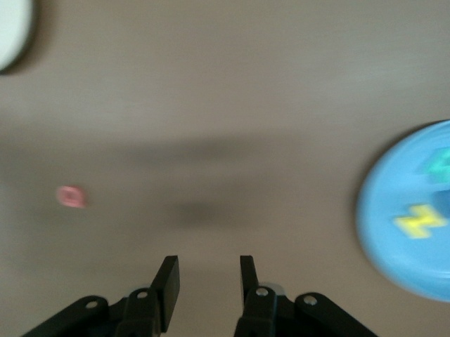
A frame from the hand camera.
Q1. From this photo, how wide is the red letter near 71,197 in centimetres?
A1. Approx. 3.4 centimeters

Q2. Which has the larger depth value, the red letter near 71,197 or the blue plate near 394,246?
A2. The red letter

